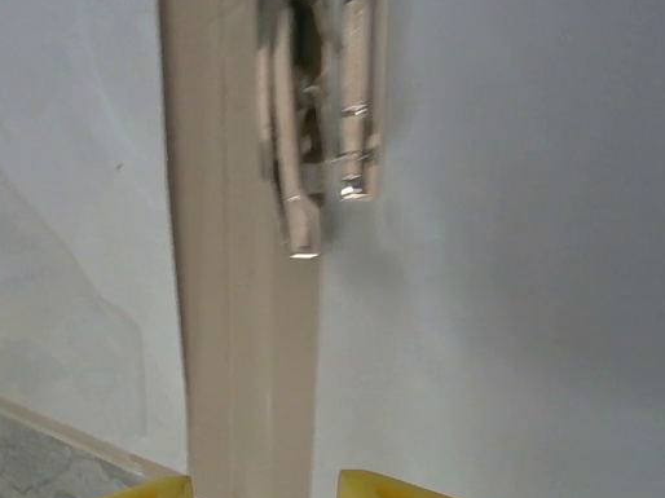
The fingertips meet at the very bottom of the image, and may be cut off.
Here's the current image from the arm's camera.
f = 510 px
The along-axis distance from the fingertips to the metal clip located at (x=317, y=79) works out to 8cm.
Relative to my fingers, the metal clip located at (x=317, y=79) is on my right.
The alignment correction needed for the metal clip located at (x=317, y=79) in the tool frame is 1cm to the right and 7cm up.
